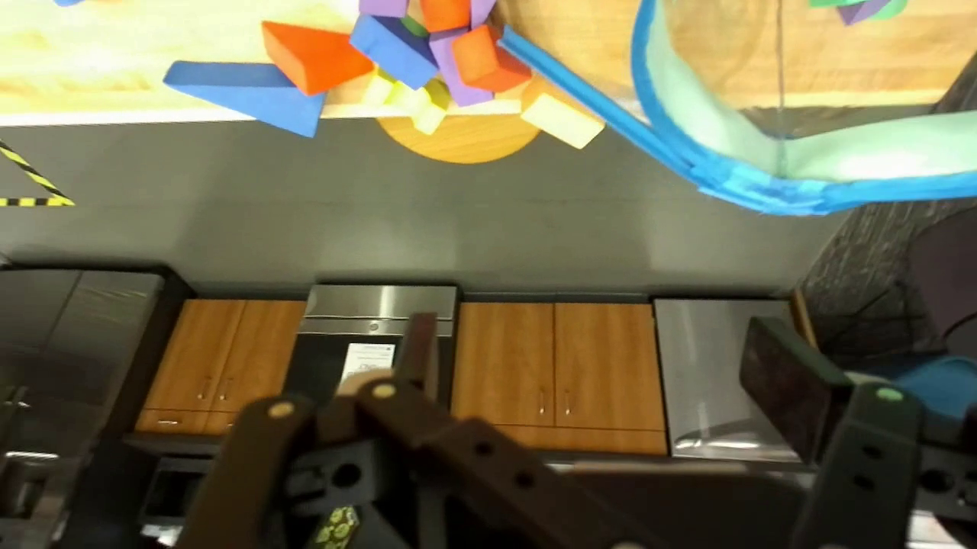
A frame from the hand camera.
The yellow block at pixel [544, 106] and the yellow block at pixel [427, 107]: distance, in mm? 113
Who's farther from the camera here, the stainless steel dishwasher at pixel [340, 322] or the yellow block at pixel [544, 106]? stainless steel dishwasher
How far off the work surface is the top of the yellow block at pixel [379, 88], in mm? 39
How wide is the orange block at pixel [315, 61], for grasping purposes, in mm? 62
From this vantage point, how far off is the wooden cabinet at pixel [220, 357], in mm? 2543
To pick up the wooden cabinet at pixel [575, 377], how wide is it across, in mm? 836
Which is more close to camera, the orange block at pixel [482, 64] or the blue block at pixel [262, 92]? orange block
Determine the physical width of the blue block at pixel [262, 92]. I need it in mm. 48
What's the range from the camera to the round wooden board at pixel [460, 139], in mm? 1042
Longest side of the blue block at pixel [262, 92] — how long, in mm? 150
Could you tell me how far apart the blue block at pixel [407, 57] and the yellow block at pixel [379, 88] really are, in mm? 47
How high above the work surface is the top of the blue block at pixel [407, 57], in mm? 41
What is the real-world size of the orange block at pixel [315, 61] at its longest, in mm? 95
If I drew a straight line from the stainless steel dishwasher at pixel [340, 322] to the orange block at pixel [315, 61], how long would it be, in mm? 2145
